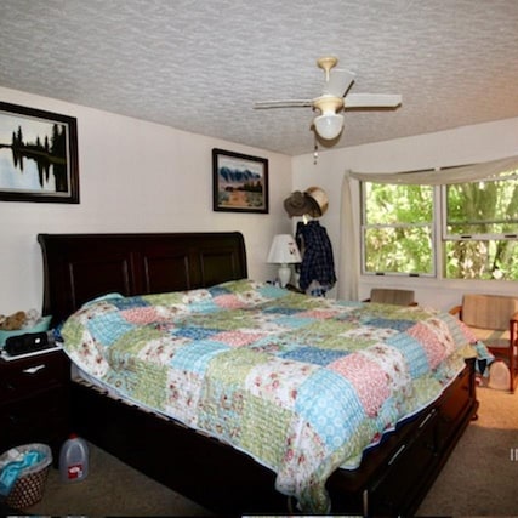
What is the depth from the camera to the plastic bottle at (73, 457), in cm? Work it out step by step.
Edges: (73, 434), (73, 480)
Physical size across the line of sight ≈ 27.5 cm
Apparent size = 480 - 434 = 46 px
Focal length ≈ 410 px
Depth = focal length * physical size / apparent size = 410 * 27.5 / 46 = 245.1 cm
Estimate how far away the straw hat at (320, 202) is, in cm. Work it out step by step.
Edges: (312, 186), (322, 215)
Physical size across the line of sight ≈ 37.7 cm
Apparent size = sqrt((322 - 312)^2 + (215 - 186)^2) = 31 px
Depth = focal length * physical size / apparent size = 410 * 37.7 / 31 = 498.6 cm
